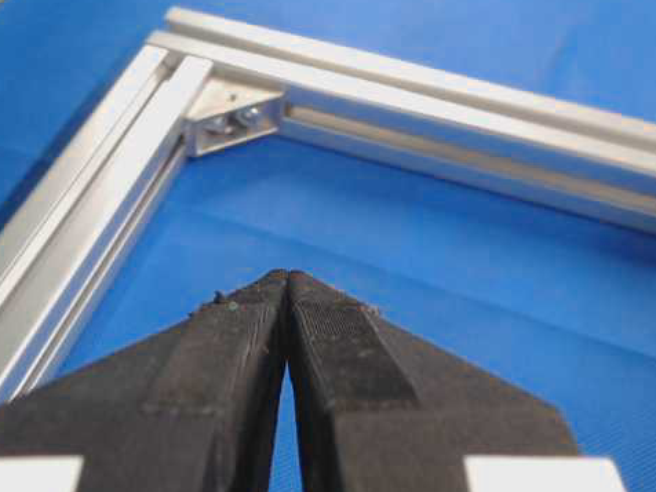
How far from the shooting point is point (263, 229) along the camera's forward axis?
31.9 centimetres

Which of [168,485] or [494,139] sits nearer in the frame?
[168,485]

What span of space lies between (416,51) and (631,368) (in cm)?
18.2

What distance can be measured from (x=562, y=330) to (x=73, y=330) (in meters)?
0.163

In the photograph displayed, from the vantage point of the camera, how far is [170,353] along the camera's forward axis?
0.092 m

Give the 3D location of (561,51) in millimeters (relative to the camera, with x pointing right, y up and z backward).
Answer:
(109, 91, -418)

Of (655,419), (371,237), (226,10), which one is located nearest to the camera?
(655,419)

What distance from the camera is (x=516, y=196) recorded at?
34.4cm

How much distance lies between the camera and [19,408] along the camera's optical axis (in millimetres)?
74

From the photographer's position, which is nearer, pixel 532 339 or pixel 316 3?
pixel 532 339

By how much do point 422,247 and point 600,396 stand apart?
0.261 ft

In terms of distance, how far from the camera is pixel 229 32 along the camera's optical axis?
0.363 m

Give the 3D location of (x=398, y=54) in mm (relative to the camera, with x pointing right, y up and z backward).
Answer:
(32, 88, -405)

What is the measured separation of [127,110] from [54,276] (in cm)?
8.7

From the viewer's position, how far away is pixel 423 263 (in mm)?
315

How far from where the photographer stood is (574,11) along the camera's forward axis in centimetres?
44.4

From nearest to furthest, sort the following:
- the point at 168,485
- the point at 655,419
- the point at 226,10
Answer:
the point at 168,485 → the point at 655,419 → the point at 226,10

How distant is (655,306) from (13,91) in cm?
26.5

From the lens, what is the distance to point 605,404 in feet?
0.925

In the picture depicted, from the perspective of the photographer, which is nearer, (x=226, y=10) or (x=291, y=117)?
(x=291, y=117)

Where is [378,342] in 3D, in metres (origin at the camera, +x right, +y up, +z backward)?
(0.006, -0.011, -0.099)

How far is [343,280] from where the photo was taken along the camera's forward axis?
0.306 m

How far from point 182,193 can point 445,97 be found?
0.110 m
